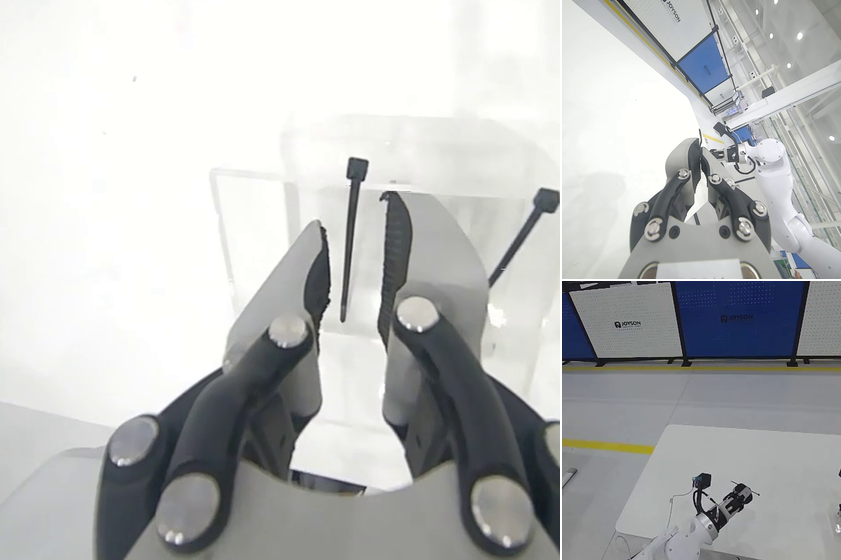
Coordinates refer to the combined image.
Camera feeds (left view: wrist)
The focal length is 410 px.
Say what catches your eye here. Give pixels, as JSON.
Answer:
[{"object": "upright zip tie", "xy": [348, 242]}, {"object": "clear stand", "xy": [244, 231]}, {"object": "leaning zip tie", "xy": [526, 231]}]

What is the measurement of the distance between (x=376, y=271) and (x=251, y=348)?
82mm

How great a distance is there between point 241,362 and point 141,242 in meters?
0.132

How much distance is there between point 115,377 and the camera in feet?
0.903

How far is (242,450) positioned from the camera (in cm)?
7.6

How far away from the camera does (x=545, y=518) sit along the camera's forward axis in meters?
0.059

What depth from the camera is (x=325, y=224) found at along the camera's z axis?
0.514 ft

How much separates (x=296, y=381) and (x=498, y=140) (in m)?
0.094

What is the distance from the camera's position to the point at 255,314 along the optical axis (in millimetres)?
100

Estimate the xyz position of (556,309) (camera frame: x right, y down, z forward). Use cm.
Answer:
(10.3, 1.2, 13.4)

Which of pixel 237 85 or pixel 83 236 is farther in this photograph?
pixel 83 236

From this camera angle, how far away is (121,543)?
7.4 cm

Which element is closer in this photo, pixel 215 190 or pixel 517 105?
pixel 517 105

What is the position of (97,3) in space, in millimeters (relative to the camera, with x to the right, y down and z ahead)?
(-60, -95, 145)

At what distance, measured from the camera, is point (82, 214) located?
20.9 centimetres

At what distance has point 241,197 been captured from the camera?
16.7 centimetres

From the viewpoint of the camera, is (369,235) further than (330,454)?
No

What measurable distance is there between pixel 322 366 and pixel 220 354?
0.182 ft
